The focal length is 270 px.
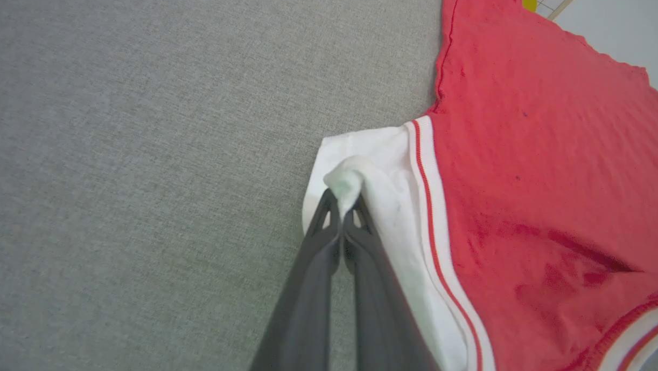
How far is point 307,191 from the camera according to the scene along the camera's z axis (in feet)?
0.480

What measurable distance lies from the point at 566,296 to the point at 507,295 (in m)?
0.047

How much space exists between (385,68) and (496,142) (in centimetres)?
10.0

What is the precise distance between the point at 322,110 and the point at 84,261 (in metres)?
0.150

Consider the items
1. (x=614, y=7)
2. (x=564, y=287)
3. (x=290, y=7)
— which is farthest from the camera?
(x=614, y=7)

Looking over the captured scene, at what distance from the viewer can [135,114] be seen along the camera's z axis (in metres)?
0.145

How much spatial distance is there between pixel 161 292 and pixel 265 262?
0.050 m

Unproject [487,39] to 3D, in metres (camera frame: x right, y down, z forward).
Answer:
(0.151, -0.139, 0.237)

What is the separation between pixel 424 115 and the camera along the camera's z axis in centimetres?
18.4

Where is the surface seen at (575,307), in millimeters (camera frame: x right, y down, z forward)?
(165, 82, 168)

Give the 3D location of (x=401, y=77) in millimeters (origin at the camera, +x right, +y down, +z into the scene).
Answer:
(56, -83, 196)

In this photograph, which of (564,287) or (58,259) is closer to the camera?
(58,259)

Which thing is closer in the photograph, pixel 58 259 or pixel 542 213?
pixel 58 259

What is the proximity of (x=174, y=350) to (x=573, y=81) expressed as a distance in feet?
1.223

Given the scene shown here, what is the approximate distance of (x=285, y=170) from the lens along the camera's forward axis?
153 mm

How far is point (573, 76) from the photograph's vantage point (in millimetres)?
240

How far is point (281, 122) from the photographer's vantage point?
0.533ft

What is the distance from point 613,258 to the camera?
17.3cm

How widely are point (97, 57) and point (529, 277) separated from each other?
1.002 ft

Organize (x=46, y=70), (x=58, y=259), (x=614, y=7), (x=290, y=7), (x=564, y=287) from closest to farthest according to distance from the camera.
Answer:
(x=58, y=259), (x=46, y=70), (x=564, y=287), (x=290, y=7), (x=614, y=7)

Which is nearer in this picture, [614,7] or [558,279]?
[558,279]

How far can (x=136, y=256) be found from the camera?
12.7 cm

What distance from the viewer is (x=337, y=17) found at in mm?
207
